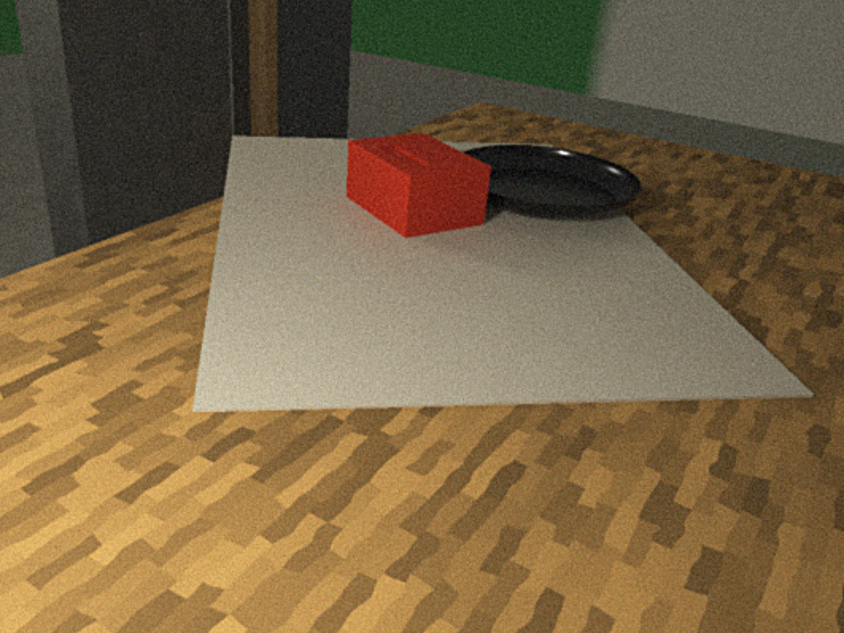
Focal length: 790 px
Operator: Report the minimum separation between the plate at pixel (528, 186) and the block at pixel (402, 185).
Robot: Approximately 1 centimeter
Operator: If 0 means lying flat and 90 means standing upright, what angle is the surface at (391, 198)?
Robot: Approximately 90°
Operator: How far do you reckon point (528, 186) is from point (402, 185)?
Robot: Approximately 21 centimeters
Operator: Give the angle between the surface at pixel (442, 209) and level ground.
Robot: Approximately 90°
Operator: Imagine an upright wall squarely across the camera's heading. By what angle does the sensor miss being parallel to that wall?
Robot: Approximately 28°
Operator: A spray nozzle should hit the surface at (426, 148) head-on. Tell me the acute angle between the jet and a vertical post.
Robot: Approximately 0°
